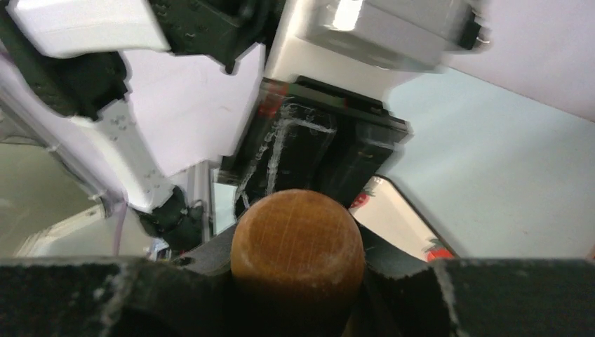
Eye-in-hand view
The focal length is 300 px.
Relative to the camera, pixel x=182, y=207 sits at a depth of 568 mm.
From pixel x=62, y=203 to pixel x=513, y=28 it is 1547 mm.
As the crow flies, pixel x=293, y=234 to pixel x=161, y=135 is 845 mm.
